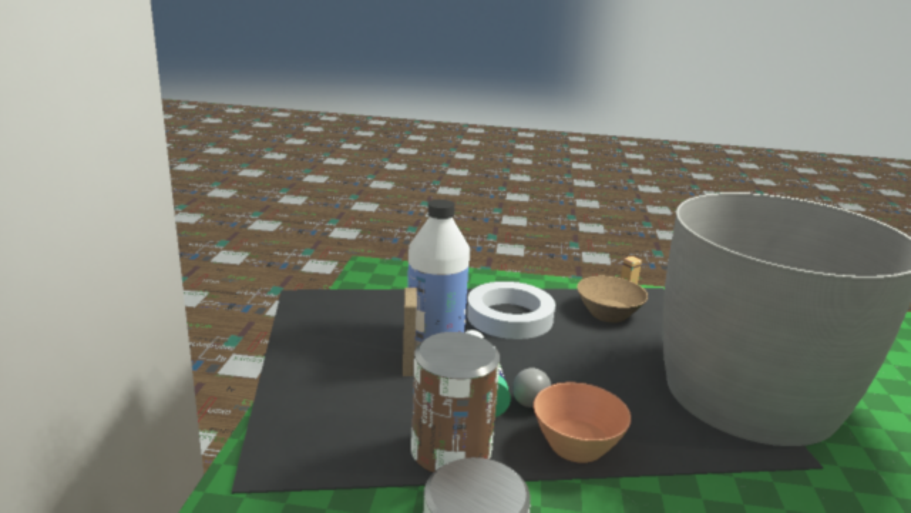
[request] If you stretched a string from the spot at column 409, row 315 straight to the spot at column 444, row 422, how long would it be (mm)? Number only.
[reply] 164
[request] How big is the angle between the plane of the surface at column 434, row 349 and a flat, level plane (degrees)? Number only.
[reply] 0
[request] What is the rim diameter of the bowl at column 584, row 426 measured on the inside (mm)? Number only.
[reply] 87
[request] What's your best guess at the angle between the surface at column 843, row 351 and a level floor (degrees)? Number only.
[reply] 87
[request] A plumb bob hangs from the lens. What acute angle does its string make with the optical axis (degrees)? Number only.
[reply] 67
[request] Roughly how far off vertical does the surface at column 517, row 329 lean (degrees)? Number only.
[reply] 0
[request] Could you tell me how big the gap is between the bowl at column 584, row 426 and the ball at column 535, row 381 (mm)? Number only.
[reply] 14
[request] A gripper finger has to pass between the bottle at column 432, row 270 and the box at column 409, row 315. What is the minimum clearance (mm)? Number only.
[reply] 8
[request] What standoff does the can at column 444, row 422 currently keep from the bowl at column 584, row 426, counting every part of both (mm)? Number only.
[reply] 41
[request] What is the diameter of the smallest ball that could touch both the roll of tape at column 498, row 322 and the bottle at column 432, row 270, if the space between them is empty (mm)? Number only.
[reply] 28
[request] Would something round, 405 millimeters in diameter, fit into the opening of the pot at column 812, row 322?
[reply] no
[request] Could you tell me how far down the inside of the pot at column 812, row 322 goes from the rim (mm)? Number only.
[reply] 191
